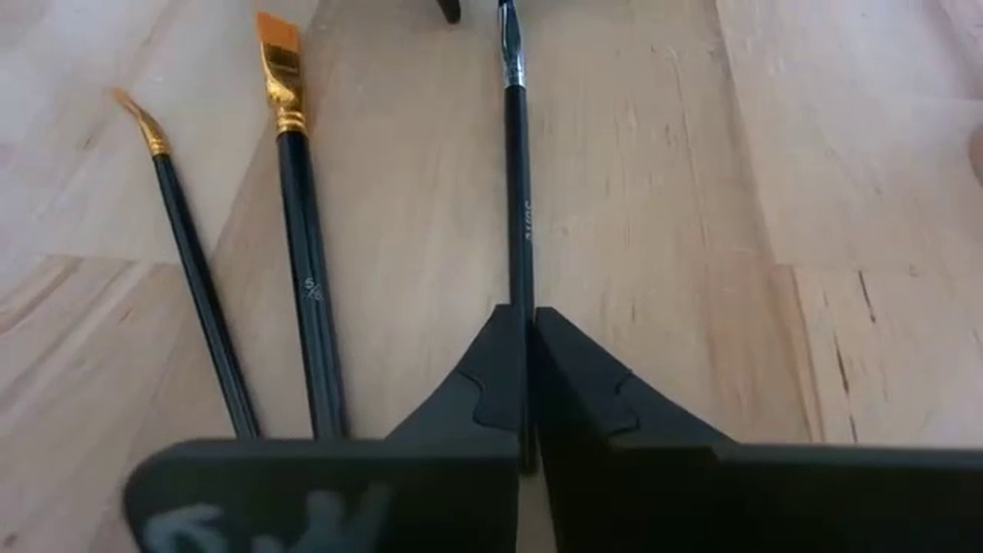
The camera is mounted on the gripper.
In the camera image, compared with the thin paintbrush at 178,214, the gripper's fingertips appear lower.
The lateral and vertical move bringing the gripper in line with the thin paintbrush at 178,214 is 3.2 inches left and 1.2 inches up.
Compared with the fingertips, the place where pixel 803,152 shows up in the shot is higher.
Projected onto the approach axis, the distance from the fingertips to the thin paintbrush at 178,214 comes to 0.6 inches.
